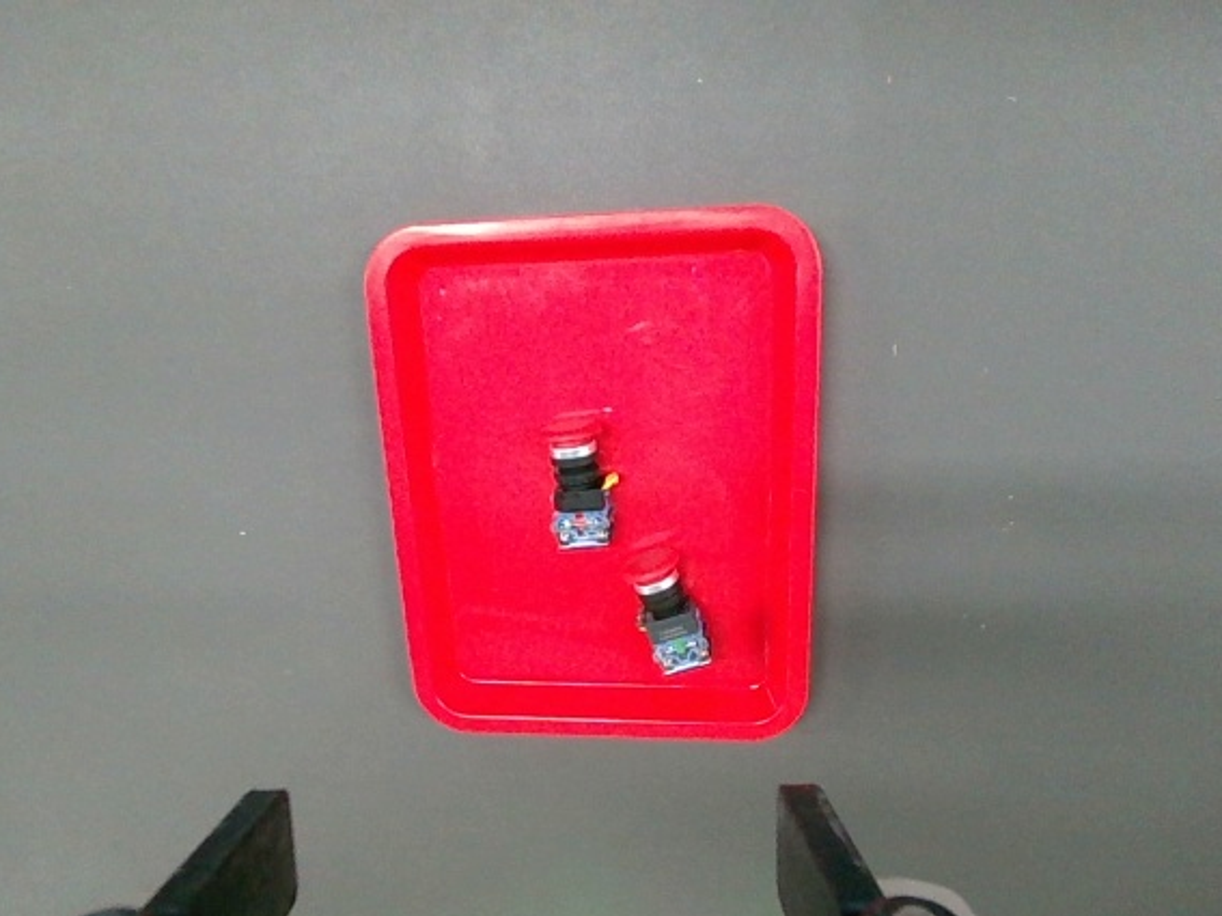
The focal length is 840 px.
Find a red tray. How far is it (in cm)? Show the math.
Pixel: (477, 432)
Endpoints: (593, 216), (593, 733)
Size in the image = 733 − 216 = 517 px
True size ≈ 33.1 cm
Depth = focal length × true size / size in the image = 840 × 33.1 / 517 = 53.8 cm
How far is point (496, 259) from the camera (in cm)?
50.7
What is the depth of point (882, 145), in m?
0.461
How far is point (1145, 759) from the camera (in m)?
0.547
